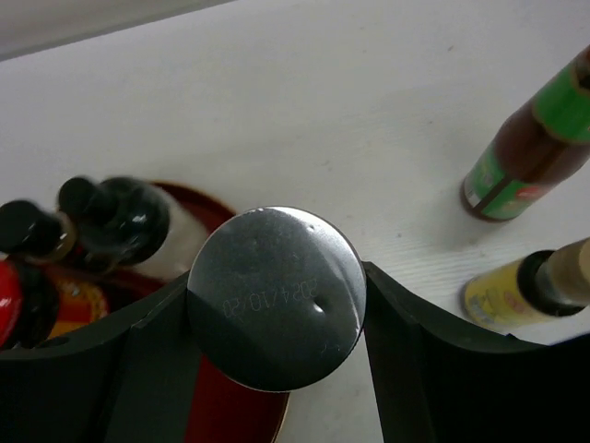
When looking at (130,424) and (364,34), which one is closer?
(130,424)

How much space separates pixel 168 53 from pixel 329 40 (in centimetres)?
19.0

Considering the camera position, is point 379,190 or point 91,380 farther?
point 379,190

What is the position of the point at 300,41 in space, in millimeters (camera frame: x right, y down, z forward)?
(4, -203, 401)

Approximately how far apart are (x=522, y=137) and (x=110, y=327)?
23.0cm

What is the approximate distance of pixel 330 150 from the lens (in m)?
0.35

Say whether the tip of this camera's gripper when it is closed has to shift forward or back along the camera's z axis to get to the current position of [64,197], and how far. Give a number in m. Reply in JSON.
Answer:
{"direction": "forward", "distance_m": 0.056}

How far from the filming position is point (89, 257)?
305 mm

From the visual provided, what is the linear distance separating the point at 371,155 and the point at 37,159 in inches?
14.48

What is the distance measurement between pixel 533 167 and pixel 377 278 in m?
0.16

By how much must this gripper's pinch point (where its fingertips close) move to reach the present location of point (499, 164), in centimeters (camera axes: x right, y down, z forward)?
(14.0, -5.9, 9.0)

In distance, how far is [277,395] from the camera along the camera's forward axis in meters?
0.28

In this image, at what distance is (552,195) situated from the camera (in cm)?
30.9

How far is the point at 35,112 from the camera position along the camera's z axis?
0.43 metres

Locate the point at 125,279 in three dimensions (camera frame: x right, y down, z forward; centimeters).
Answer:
(-16.1, 5.1, 34.0)

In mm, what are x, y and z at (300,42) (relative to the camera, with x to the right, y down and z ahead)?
(4, -202, 401)

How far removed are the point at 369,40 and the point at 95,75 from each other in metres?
0.32

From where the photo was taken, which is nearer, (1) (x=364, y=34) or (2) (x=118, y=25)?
(1) (x=364, y=34)

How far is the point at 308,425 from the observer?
0.28 meters

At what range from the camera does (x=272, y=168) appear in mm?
357

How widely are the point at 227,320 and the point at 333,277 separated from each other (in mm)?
35

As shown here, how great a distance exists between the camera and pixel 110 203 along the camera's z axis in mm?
217

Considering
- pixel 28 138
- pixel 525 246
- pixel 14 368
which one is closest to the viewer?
pixel 14 368

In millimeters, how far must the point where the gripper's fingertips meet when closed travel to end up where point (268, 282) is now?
38

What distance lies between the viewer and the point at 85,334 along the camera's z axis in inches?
3.14

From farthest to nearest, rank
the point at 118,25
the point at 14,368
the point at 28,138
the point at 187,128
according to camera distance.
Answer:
the point at 118,25
the point at 28,138
the point at 187,128
the point at 14,368

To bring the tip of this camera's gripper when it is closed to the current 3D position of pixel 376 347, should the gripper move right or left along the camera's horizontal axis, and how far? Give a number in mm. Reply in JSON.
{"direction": "right", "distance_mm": 31}
